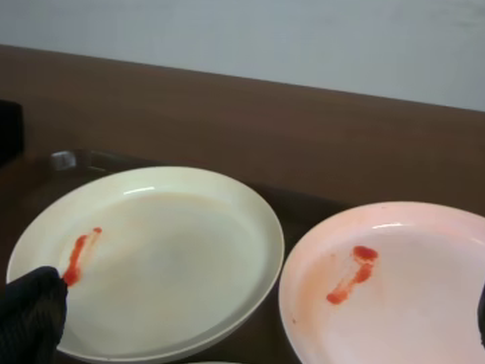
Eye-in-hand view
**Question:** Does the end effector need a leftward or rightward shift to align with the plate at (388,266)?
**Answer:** right

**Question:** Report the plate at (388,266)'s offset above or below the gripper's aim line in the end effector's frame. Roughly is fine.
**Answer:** down 15 cm

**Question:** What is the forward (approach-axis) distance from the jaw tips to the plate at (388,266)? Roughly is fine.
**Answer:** ~18 cm

